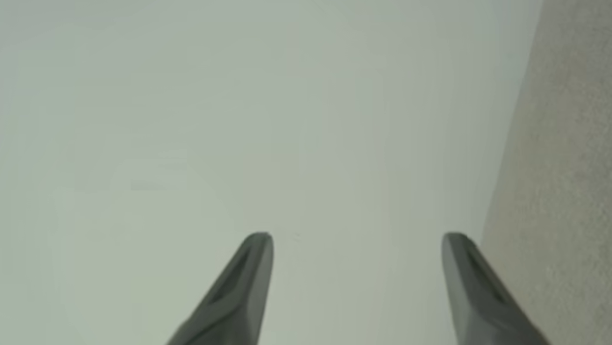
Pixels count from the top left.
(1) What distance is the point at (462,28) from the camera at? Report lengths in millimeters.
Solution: 539 mm.
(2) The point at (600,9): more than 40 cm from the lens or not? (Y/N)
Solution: N.
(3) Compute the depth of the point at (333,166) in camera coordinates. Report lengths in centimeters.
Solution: 65.6 cm.
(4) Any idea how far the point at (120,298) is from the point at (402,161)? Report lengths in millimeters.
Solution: 602 mm.
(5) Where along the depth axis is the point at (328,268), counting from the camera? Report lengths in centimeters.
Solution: 75.5 cm.
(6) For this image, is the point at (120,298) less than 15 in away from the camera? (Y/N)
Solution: N.
